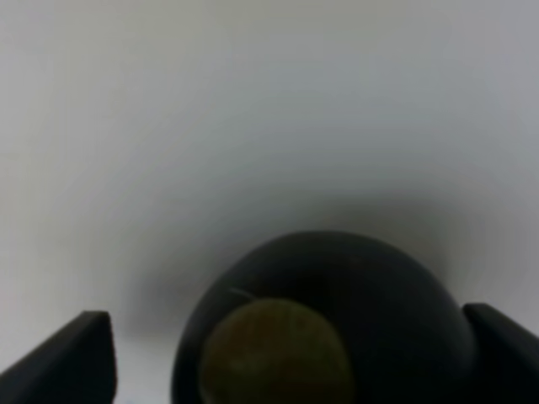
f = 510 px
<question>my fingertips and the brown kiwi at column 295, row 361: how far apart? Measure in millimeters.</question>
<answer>24</answer>
